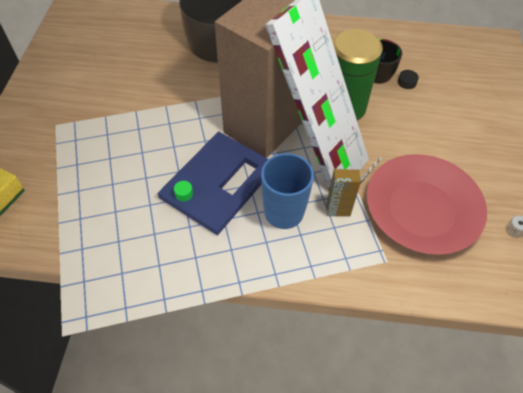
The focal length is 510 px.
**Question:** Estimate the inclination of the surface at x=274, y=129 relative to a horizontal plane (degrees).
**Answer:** 90°

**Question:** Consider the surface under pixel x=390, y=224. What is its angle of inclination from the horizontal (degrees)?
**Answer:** 30°

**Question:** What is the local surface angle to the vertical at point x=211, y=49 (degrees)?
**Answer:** 5°

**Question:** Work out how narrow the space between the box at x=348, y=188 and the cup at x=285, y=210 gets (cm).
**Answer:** 2.5 centimeters

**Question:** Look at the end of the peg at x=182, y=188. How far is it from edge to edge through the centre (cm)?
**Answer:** 2.3 centimeters

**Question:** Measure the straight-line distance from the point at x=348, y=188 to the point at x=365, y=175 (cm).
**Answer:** 9.5 centimeters

